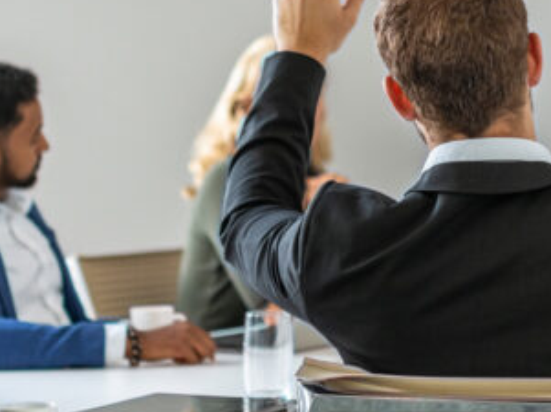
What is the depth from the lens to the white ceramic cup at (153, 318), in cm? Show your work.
Edge pixels: (128, 319), (185, 316)
Actual size across the view ≈ 11.0 cm
Size in pixels = √((185 − 128)² + (319 − 316)²) = 57 px
Focal length ≈ 1440 px
Distance from the camera = focal length × actual size / size in pixels = 1440 × 11.0 / 57 = 277.9 cm
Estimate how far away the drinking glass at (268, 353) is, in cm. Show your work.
Edge pixels: (271, 306), (271, 398)
Actual size across the view ≈ 14.9 cm
Size in pixels = 398 − 306 = 92 px
Distance from the camera = focal length × actual size / size in pixels = 1440 × 14.9 / 92 = 233.2 cm
